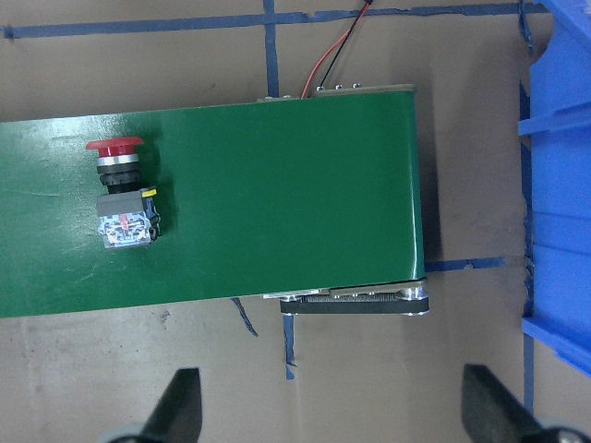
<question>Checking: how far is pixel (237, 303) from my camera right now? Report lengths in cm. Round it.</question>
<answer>approximately 42 cm</answer>
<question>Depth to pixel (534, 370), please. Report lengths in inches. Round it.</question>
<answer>approximately 17 in</answer>
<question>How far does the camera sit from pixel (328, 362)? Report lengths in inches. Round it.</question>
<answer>approximately 17 in</answer>
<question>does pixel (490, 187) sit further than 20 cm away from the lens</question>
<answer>yes</answer>
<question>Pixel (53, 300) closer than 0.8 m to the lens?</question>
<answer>yes</answer>
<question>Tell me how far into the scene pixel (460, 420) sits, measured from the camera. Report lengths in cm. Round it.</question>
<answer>approximately 43 cm</answer>
